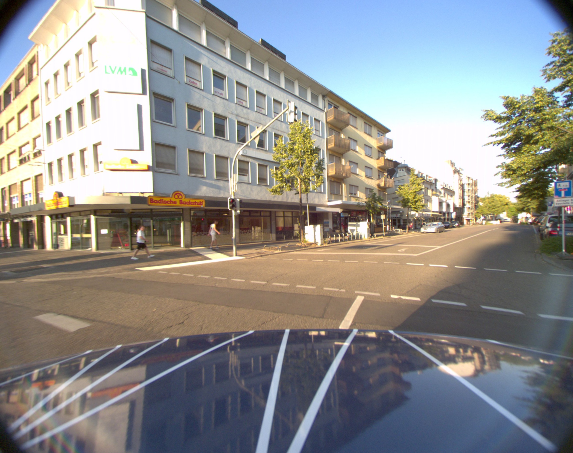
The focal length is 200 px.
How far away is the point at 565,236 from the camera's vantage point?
403 inches

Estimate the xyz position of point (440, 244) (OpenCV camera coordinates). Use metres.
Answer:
(10.61, 1.08, 13.94)

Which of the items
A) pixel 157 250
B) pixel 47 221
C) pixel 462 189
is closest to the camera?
pixel 157 250

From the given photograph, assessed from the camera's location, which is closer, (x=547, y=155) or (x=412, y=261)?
(x=412, y=261)

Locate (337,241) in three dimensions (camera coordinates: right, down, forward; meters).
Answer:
(4.58, 1.16, 18.65)

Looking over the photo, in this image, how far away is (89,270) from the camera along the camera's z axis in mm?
8432

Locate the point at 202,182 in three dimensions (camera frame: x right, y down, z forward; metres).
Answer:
(-5.91, -3.19, 13.95)

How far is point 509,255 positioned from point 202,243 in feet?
56.3

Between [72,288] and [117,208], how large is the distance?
661 cm

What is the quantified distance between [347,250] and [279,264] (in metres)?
5.97

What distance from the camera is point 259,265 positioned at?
8.81 m

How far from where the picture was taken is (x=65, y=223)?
51.0 feet

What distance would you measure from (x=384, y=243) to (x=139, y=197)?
1706cm

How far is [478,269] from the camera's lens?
23.4 ft

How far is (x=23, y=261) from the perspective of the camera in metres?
11.4

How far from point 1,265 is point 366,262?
18.4 m

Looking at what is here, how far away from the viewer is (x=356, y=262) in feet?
28.9

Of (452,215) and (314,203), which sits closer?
(314,203)

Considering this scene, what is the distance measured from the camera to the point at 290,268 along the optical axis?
822 centimetres

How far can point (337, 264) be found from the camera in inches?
338

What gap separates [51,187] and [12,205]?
432 inches

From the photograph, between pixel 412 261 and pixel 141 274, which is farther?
pixel 412 261

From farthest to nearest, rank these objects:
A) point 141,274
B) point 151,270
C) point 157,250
point 157,250 → point 151,270 → point 141,274
